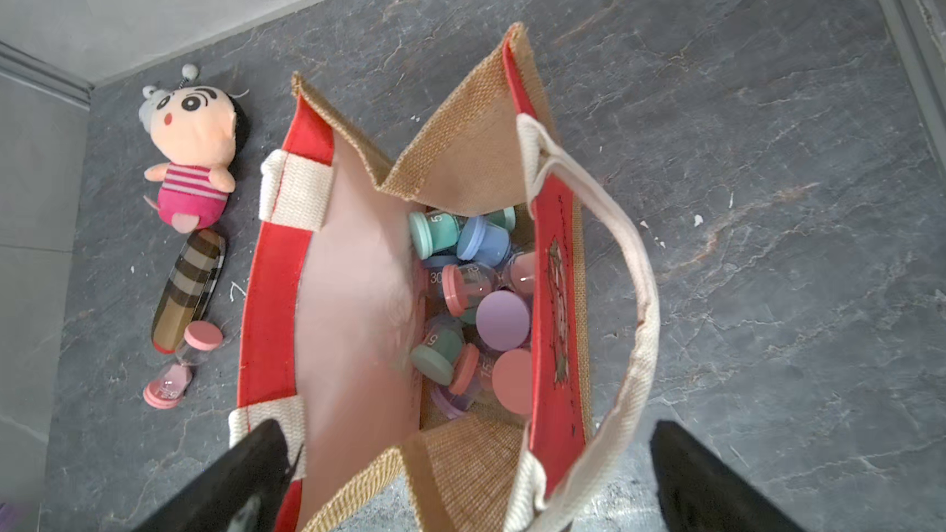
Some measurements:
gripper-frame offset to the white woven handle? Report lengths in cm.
Right: 2.2 cm, then down: 6.9 cm, then forward: 1.7 cm.
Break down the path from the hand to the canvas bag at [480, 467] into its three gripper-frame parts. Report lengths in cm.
Right: 0.1 cm, then down: 13.9 cm, then forward: 8.0 cm.
